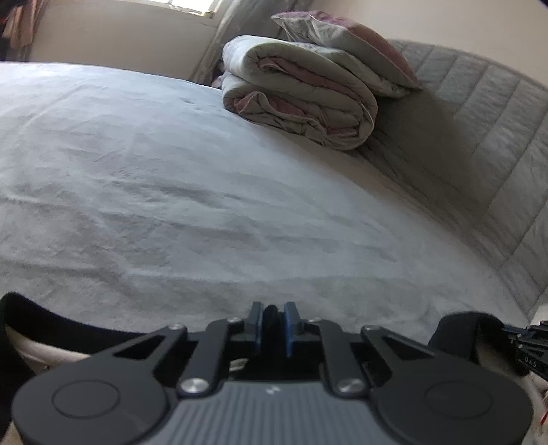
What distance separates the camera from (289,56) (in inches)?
25.12

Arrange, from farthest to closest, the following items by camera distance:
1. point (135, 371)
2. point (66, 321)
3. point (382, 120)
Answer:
point (382, 120)
point (66, 321)
point (135, 371)

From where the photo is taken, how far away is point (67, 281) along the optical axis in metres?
0.116

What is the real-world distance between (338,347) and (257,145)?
456mm

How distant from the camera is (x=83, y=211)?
0.543ft

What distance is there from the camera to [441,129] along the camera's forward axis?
2.320 ft

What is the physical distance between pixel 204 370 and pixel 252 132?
1.814 ft

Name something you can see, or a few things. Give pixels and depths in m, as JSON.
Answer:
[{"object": "black garment", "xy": [79, 331], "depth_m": 0.090}, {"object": "grey bed", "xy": [204, 208], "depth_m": 0.240}]

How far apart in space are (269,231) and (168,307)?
0.132 meters

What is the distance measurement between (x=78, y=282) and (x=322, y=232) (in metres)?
0.241

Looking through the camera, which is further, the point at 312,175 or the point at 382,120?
the point at 382,120

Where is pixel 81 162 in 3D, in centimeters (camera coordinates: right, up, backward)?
(-19.4, 6.6, -21.5)

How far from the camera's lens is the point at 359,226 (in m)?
0.359

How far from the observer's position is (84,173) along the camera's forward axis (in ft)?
0.666

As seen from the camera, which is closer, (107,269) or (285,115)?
(107,269)

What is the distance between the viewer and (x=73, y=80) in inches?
19.18

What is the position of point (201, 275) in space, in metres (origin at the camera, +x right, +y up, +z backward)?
(-0.048, -0.035, -0.170)

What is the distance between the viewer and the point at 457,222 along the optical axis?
0.591m
